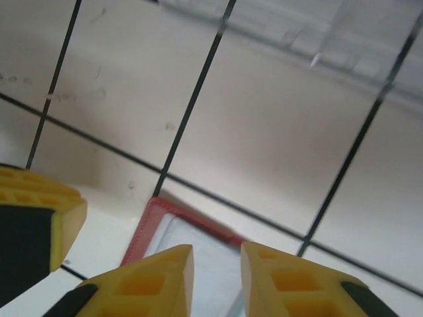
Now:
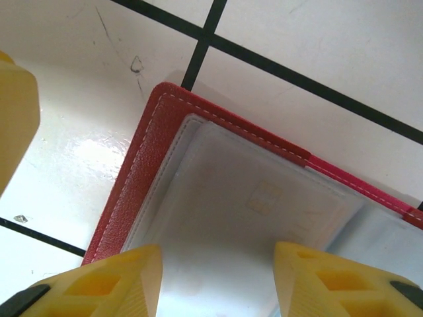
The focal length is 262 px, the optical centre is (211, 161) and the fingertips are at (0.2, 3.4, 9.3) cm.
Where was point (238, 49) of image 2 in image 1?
[180, 179]
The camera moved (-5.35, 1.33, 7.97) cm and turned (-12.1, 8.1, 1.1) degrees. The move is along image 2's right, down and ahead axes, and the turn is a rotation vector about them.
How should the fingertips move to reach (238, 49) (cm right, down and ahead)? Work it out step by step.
Match in image 1: (180, 179)
Lens distortion: small
Corrected for the turn = (180, 179) rotated by (12.1, -8.1, -1.1) degrees = (141, 124)
Disparity in x = 141 - 238 = -97 px
Pixels from centre = 141 - 211 = -70 px
Depth = (focal length · move right - pixels from centre · move ahead) / disparity = (262 · (-5.35) - (-70) · 7.97) / (-97) = (-1401.7 - (-557.9)) / (-97) = -843.8 / (-97) = 8.7 cm
Right of the camera = (x - centre x) · depth / focal length = (238 - 211) · 8.7 / 262 = 0.9 cm
Down from the camera = (y - centre y) · depth / focal length = (49 - 161) · 8.7 / 262 = -3.7 cm
From the fingertips = (right, down, depth) - fingertips = (0.9, -3.7, 8.7) - (0.2, 3.4, 9.3) = (0.7, -7.1, -0.6) cm
Between the fingers? no
